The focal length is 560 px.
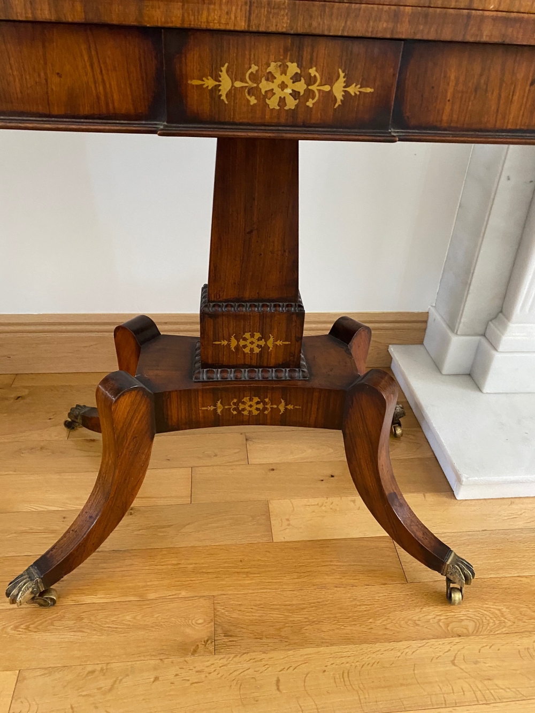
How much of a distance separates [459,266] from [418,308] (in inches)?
6.3

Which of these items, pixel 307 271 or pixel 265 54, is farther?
pixel 307 271

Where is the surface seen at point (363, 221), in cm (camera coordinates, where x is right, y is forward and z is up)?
(20, 118, 28)

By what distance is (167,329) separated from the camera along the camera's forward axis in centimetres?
127

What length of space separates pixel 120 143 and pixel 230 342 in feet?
1.66

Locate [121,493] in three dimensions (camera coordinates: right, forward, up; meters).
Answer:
(-0.21, 0.80, -0.19)

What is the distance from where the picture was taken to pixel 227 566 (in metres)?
0.88

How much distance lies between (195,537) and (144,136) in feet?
2.38

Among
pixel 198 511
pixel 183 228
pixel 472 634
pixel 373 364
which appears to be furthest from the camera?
pixel 373 364

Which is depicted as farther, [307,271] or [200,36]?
[307,271]

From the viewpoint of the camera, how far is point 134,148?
1062 millimetres

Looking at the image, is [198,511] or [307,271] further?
[307,271]

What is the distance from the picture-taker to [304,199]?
3.73 ft

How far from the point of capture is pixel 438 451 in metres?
1.11

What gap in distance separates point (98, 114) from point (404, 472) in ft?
2.74

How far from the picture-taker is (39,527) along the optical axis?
931 millimetres

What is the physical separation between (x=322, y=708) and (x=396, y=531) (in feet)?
0.83

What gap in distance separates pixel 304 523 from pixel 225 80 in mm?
709

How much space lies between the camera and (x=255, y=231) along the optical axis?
0.72 metres

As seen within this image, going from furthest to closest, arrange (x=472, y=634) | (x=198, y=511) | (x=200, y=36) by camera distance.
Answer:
1. (x=198, y=511)
2. (x=472, y=634)
3. (x=200, y=36)

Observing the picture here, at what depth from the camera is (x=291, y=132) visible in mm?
519

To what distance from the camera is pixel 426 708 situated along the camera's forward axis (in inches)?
28.1

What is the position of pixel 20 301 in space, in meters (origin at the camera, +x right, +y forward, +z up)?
(-0.53, 1.21, 0.12)
